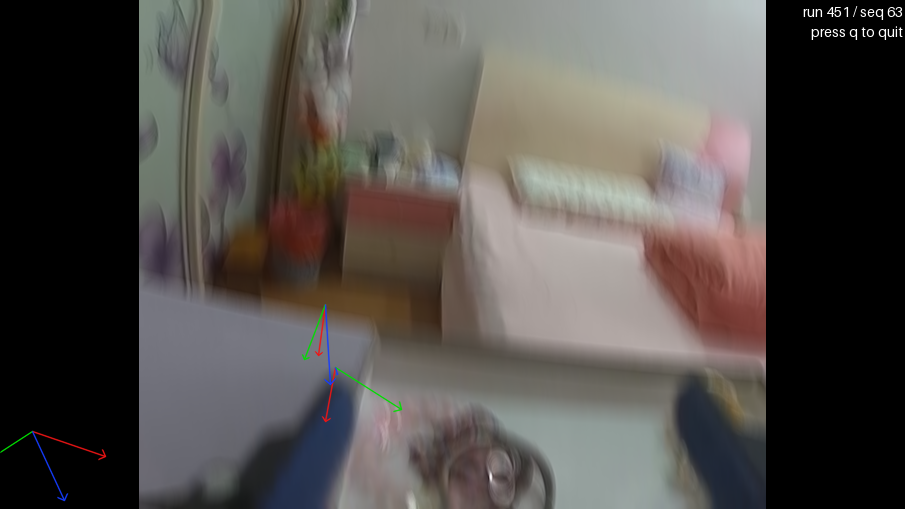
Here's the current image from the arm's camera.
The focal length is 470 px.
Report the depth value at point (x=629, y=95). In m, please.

roughly 2.01 m

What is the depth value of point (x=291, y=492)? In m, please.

roughly 0.08 m

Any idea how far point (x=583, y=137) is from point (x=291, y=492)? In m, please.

roughly 2.17 m

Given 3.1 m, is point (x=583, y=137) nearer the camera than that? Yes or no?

yes

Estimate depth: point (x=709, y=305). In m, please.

roughly 1.11 m

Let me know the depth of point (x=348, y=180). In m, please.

roughly 1.83 m

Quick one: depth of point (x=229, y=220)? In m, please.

roughly 1.67 m

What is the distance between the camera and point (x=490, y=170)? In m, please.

roughly 2.11 m

